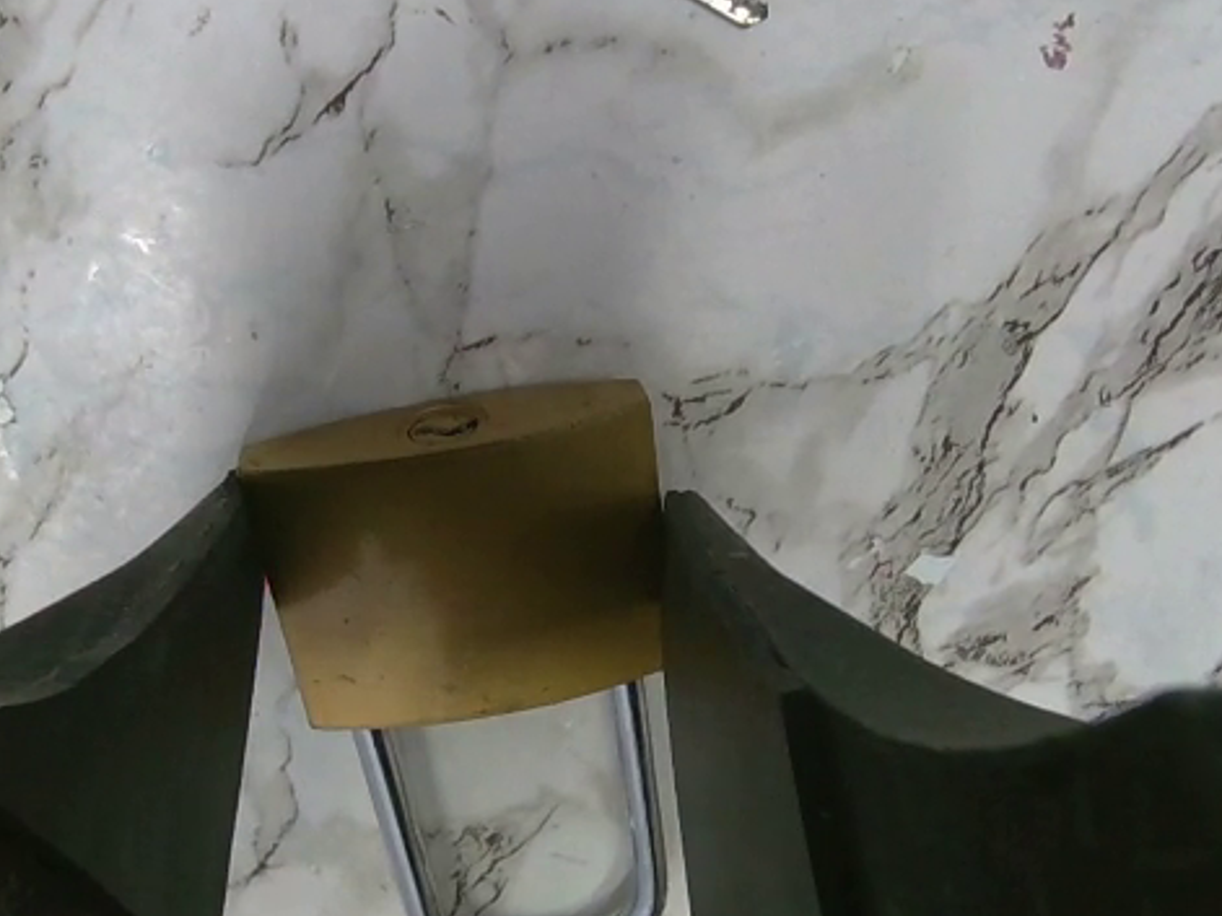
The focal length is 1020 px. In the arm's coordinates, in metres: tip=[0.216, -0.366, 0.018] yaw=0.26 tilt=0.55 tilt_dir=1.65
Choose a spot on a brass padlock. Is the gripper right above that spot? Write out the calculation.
Brass padlock: at (465, 548)
Where the gripper would land: (472, 514)
Error right in the image ≈ -0.001 m
Error up in the image ≈ 0.002 m
Image right, in the arm's axes = (cos(yaw), sin(yaw)) = (cos(0.26), sin(0.26)) = (0.966, 0.257)
Image up, in the arm's axes = (-sin(yaw), cos(yaw)) = (-0.257, 0.966)
Move = error right × image right + error up × image up = -0.001 × (0.966, 0.257) + 0.002 × (-0.257, 0.966) = (-0.001, 0.002) m
Target = tip + move = (0.216, -0.366) + (-0.001, 0.002) = (0.215, -0.364) m
Distance to move = √((-0.001)² + 0.002²) = 0.002 m
Lined up (within 0.02 m)? 0.002 < 0.02, so yes
